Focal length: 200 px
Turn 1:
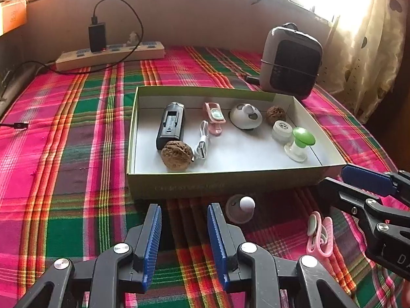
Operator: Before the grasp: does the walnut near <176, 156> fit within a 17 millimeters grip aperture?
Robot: no
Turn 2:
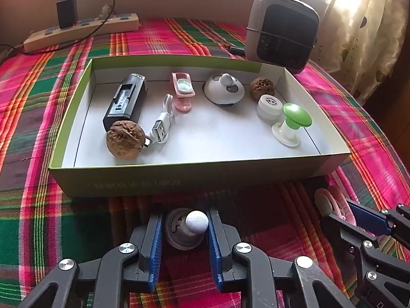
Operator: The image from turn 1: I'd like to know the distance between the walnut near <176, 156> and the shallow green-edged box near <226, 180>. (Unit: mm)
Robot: about 50 millimeters
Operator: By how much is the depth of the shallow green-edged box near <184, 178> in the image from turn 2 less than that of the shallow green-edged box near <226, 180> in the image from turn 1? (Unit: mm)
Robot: 42 millimeters
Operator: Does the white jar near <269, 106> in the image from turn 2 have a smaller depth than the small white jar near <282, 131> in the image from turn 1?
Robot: yes
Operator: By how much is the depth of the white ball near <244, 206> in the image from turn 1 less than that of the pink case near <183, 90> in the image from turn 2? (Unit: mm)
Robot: 34 millimeters
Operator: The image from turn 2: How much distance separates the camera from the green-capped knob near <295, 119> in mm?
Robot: about 161 millimeters
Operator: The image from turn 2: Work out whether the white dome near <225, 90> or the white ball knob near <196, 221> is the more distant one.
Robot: the white dome
